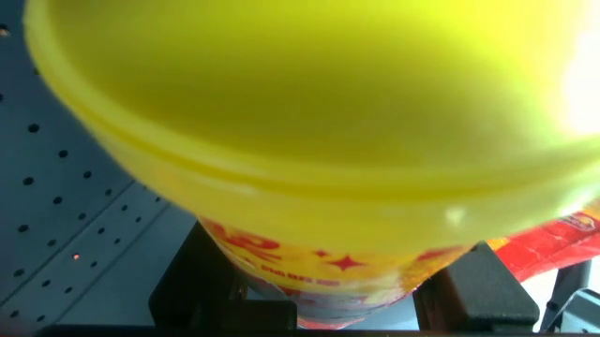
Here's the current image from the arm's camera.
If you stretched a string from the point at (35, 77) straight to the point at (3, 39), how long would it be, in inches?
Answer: ~0.8 in.
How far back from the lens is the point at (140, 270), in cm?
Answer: ~27.0 cm.
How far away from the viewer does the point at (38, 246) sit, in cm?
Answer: ~21.2 cm.
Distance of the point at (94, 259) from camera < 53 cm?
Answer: Yes.
